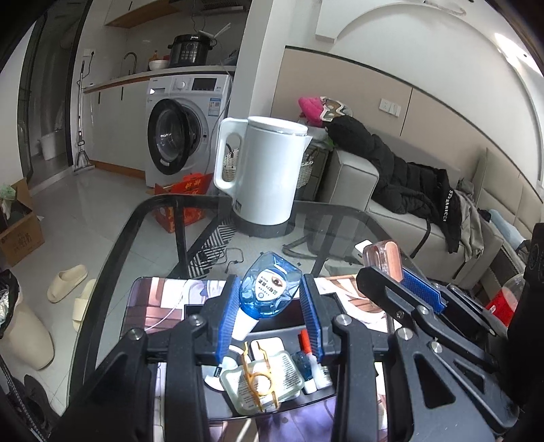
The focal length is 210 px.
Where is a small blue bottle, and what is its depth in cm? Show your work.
Location: (271, 283)
Edge pixels: (240, 286), (279, 312)
Size in the image = √((279 − 240)² + (312 − 286)²) = 47 px
Physical size ≈ 2.5 cm
Depth = focal length × physical size ÷ size in the image = 210 × 2.5 ÷ 47 = 11.2 cm
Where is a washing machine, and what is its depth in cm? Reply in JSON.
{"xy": [184, 99], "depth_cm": 97.5}
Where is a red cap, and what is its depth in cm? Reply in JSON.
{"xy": [303, 341], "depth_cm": 23.2}
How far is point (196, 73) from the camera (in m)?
0.948
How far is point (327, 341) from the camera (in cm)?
6.7
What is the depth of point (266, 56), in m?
0.906
